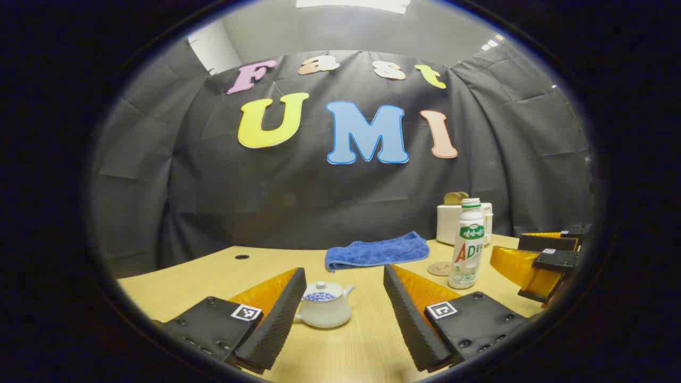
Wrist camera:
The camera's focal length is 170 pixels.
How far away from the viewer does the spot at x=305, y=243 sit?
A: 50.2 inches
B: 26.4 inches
B
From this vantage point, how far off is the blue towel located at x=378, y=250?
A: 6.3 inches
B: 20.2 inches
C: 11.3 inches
B
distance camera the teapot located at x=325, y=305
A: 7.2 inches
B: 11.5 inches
A
